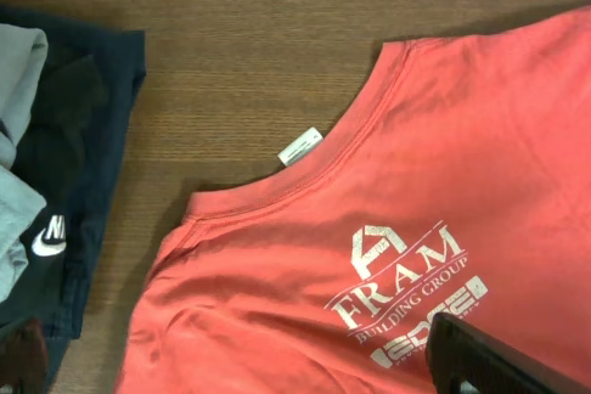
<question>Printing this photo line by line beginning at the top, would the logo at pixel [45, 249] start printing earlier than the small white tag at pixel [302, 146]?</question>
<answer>no</answer>
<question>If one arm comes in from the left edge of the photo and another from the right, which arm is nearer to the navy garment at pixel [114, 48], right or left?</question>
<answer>left</answer>
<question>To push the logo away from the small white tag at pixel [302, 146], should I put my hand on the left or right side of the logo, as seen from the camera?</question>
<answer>right</answer>
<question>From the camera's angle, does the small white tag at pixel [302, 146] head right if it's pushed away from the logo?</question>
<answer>yes</answer>
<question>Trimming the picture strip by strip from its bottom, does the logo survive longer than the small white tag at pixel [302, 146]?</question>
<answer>no</answer>
